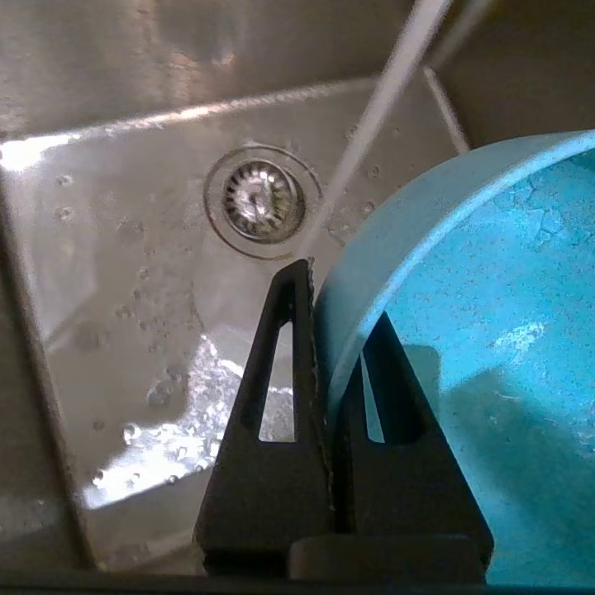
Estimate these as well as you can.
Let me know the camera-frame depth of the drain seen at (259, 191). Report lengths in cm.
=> around 51.7 cm
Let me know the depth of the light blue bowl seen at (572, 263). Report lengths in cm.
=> around 14.8 cm
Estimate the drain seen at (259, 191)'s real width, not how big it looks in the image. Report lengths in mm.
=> around 98 mm
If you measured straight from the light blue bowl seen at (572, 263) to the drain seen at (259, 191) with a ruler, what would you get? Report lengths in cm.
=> around 39.2 cm
